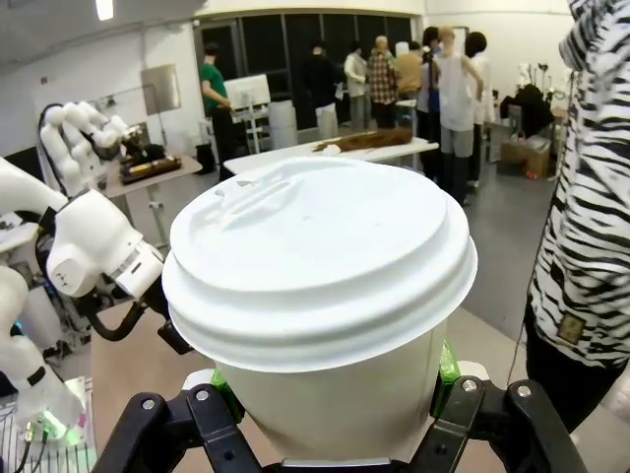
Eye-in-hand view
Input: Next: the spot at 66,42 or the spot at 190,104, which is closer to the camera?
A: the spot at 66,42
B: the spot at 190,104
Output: A: the spot at 66,42
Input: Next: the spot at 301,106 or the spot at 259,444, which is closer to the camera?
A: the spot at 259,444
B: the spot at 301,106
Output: A: the spot at 259,444
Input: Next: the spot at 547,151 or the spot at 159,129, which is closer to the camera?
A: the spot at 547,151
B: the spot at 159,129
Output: A: the spot at 547,151
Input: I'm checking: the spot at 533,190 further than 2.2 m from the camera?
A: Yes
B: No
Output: A: Yes
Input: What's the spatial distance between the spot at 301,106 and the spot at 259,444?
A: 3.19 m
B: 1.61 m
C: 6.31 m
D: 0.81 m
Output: C: 6.31 m
